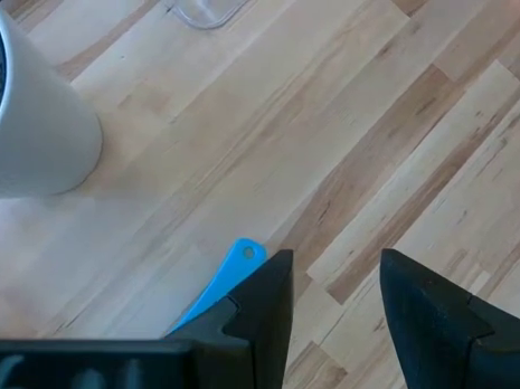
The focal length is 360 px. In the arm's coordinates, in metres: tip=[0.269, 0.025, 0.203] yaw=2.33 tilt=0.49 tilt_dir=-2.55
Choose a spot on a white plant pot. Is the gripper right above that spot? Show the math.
White plant pot: at (34, 155)
Where the gripper would land: (299, 257)
Offset right in the picture ≈ -0.169 m
Offset up in the picture ≈ 0.063 m
Picture right, in the arm's axes = (cos(yaw), sin(yaw)) = (cos(2.33), sin(2.33)) = (-0.688, 0.725)
Picture up, in the arm's axes = (-sin(yaw), cos(yaw)) = (-0.725, -0.688)
Move = offset right · picture right + offset up · picture up = -0.169 · (-0.688, 0.725) + 0.063 · (-0.725, -0.688) = (0.071, -0.166) m
Goal = tip + move = (0.269, 0.025) + (0.071, -0.166) = (0.340, -0.141) m
Distance to move = √(0.071² + (-0.166)²) = 0.181 m
Lined up (within 0.02 m)? 0.181 ≥ 0.02, so no
